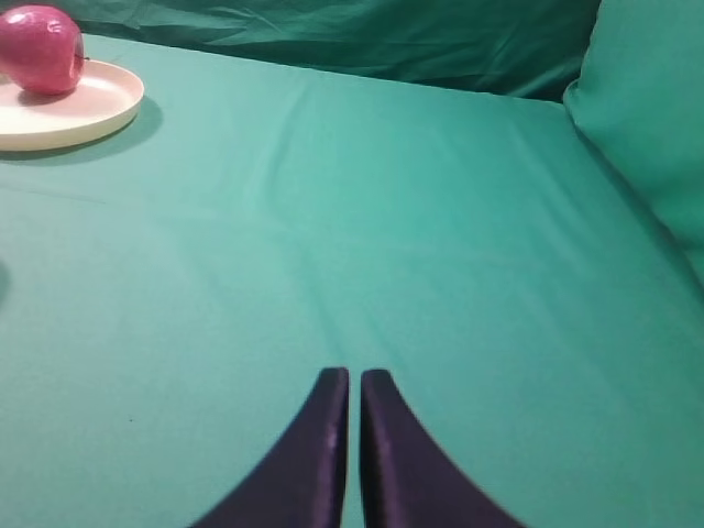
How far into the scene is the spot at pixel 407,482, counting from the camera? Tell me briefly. The spot at pixel 407,482 lies at roughly 7.5 cm from the camera.
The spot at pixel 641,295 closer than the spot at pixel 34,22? Yep.
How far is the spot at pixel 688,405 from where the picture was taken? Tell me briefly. From the lens, the spot at pixel 688,405 is about 30.6 cm away.
